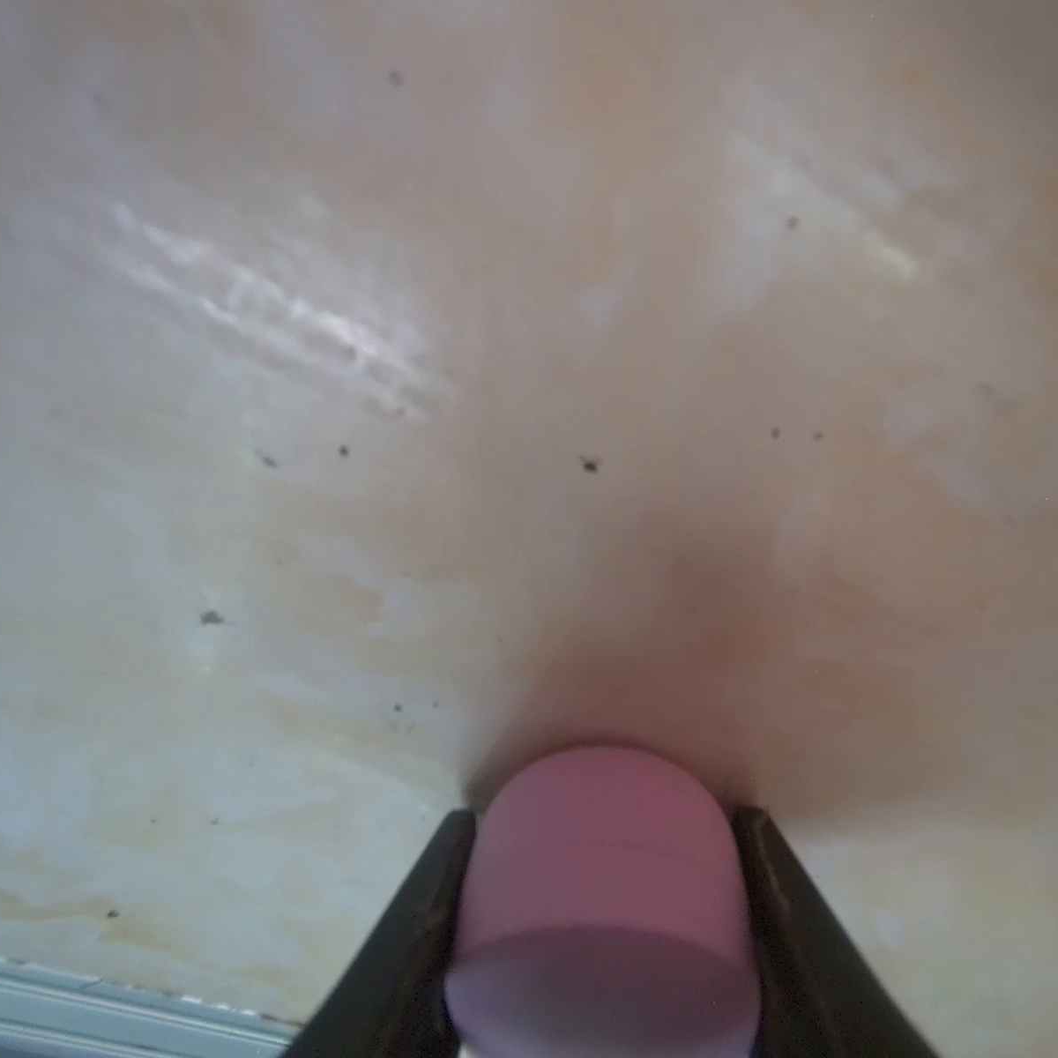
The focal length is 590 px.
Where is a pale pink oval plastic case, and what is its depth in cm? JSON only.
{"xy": [603, 942], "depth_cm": 6.5}
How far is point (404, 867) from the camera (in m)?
0.11
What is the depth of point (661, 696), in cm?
8.4
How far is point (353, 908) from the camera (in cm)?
11.6
